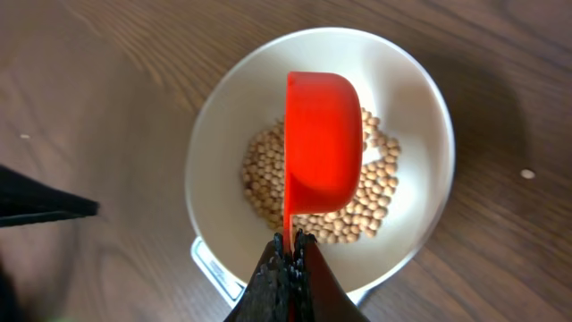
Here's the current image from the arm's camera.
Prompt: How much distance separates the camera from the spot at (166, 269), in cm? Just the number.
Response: 32.0

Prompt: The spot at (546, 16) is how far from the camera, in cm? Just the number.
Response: 22.8

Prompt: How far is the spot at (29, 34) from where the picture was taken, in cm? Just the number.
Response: 63.7

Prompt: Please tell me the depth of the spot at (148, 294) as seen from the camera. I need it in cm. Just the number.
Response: 32.1

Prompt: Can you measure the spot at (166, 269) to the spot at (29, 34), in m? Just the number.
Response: 0.669

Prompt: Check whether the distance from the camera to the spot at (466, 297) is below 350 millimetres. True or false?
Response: True

